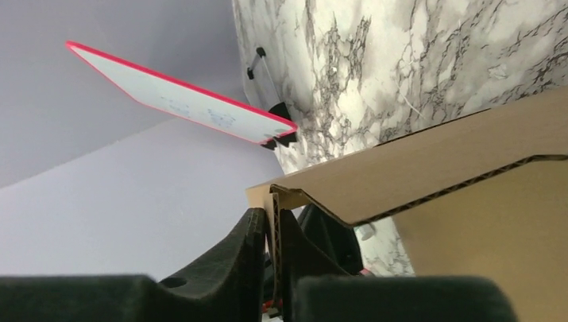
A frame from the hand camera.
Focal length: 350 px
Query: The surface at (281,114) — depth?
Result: approximately 57.4 cm
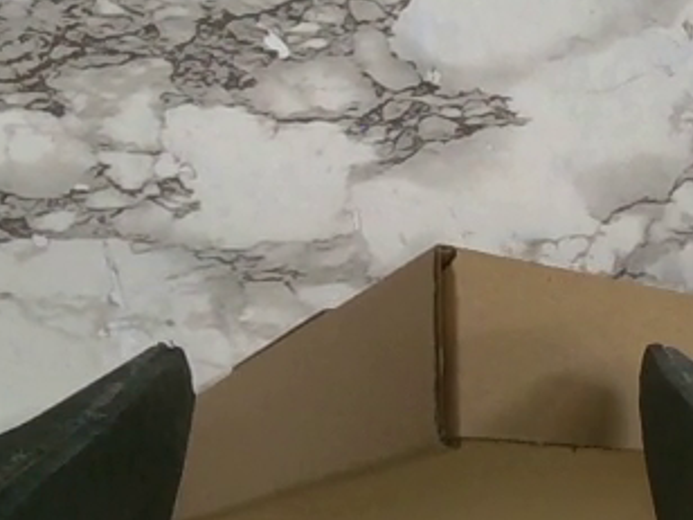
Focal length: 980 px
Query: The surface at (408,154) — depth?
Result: approximately 30.8 cm
